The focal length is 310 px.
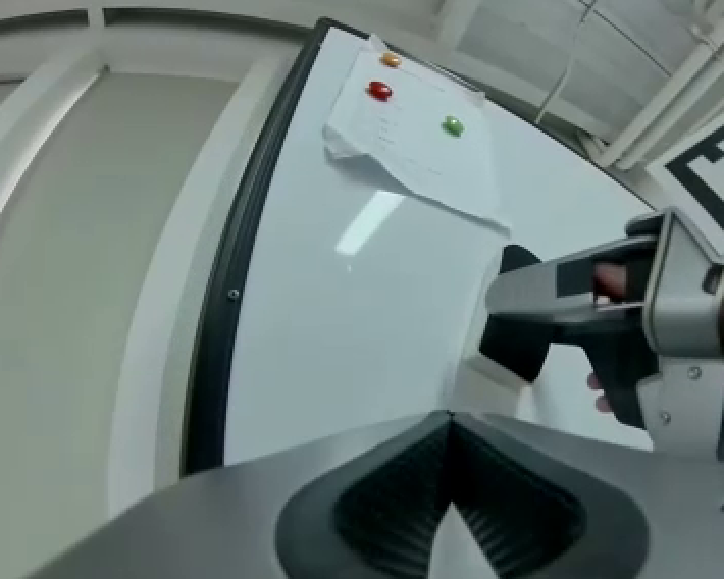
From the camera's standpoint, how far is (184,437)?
14.1 centimetres

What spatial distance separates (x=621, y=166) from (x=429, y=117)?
6.352 feet

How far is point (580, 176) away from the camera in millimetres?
477

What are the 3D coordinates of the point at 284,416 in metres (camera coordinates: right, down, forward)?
(-0.043, 0.067, 0.163)

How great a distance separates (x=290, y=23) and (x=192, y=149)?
2.321 feet

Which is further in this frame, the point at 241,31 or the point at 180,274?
the point at 241,31

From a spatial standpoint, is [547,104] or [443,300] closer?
[443,300]

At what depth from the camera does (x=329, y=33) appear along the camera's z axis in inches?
14.55

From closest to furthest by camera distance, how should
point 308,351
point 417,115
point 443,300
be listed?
point 308,351 < point 443,300 < point 417,115

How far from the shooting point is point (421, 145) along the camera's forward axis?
0.31 meters

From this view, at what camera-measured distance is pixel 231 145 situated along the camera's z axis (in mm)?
893

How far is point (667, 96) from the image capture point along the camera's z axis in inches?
36.16

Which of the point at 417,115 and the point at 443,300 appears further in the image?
the point at 417,115

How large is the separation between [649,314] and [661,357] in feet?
0.08

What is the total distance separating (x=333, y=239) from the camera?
22.1 cm

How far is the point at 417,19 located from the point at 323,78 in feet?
4.56

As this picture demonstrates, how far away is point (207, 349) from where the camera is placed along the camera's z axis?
0.16m

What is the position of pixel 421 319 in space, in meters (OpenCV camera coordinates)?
(0.041, 0.021, 0.214)

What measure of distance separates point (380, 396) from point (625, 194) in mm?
825

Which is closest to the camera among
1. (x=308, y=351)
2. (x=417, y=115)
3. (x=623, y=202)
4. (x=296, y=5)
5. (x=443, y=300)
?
(x=308, y=351)

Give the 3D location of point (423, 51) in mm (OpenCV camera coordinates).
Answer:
(224, -1100, 1179)

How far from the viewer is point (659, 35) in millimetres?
878

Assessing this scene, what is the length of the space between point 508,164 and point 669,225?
0.33m
